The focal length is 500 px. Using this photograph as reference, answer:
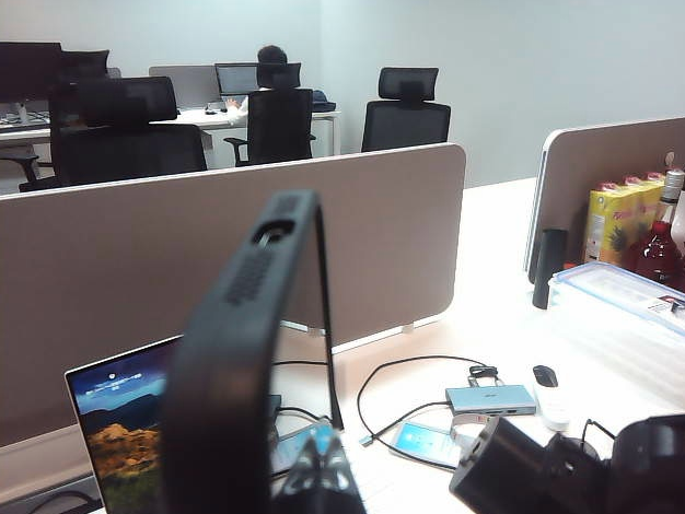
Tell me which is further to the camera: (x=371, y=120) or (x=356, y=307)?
(x=371, y=120)

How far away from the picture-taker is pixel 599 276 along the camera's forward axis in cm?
89.5

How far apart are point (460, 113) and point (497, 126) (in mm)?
362

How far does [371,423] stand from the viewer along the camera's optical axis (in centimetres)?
71.7

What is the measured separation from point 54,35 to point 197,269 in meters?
4.07

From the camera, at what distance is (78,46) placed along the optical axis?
3918 millimetres

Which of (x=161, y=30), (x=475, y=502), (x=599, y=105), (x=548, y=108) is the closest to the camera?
(x=475, y=502)

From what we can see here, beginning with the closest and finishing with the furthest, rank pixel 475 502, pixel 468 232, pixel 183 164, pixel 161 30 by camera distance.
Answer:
pixel 475 502, pixel 468 232, pixel 183 164, pixel 161 30

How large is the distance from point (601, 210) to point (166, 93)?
1.59 m

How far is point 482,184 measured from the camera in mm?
3292

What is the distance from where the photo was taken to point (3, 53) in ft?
10.10

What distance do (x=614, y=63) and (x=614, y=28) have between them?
156mm

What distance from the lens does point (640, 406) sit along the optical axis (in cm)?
74.1

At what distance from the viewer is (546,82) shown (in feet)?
8.85

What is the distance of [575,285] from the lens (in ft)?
2.83

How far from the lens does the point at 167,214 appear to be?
648 mm

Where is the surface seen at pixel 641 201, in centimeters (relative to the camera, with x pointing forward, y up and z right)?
(99.8, 11.1, 60.3)

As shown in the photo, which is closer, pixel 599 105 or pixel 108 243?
pixel 108 243

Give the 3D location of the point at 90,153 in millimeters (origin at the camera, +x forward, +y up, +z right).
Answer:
(1879, 385, -938)

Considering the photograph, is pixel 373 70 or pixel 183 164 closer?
pixel 183 164

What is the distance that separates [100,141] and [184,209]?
145.1cm

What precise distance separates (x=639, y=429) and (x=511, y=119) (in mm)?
2931

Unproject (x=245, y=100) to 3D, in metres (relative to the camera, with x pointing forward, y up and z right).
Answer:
(4.272, 1.340, -0.825)
